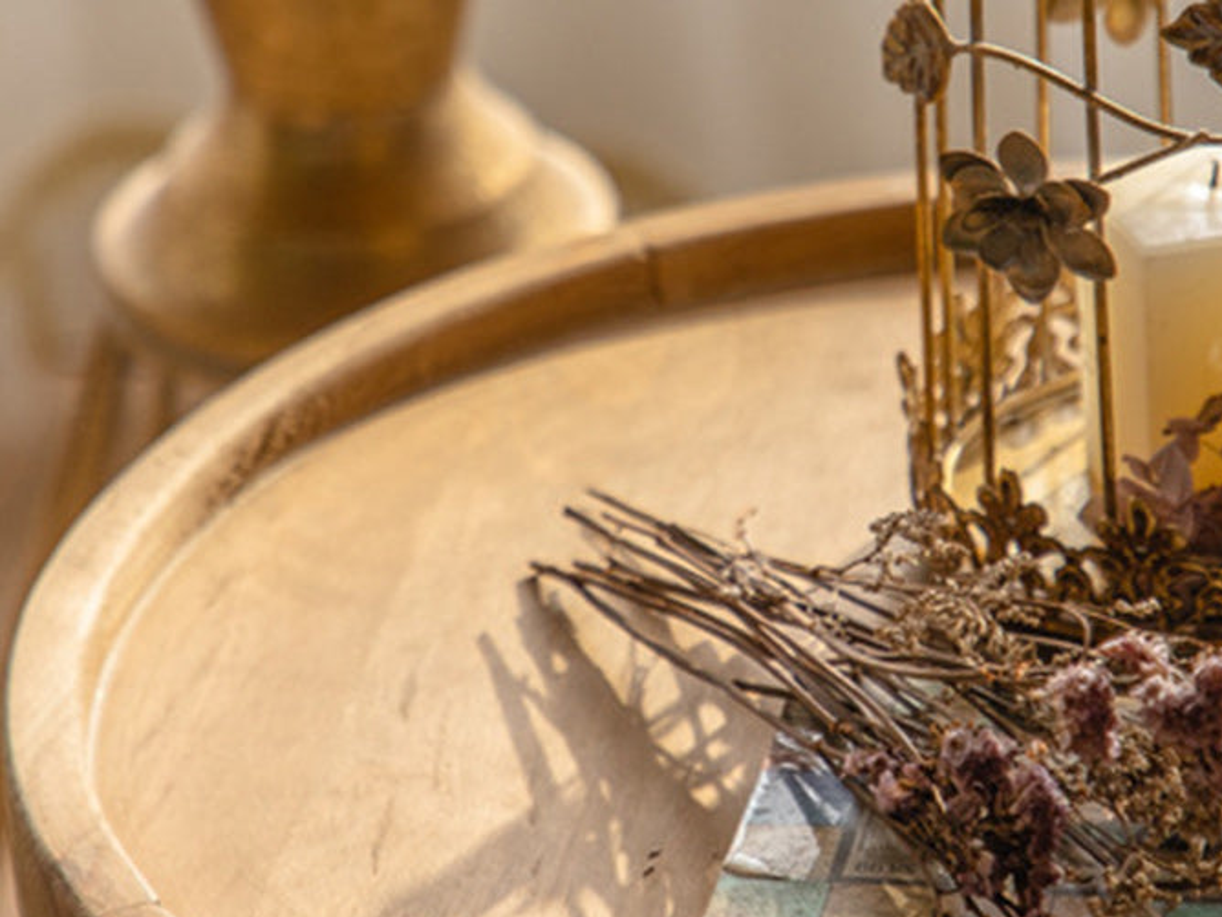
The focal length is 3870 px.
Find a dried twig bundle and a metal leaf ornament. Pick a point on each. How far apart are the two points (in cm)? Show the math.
Dried twig bundle: at (1019, 722), depth ≈ 93.5 cm
Metal leaf ornament: at (1025, 216), depth ≈ 92.2 cm
Offset in the image plane ≈ 12.0 cm
Depth offset = 93.5 − 92.2 = 1.3 cm
Straight-line distance = √(offset in the image plane² + depth offset²) = √(12.0² + 1.3²) = 12.1 cm
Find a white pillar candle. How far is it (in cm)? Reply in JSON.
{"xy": [1215, 297], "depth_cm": 99.3}
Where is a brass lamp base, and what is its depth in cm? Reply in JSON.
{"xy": [328, 215], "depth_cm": 151.1}
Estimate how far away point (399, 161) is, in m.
1.52
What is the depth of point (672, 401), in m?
1.21
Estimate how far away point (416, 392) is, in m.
1.23
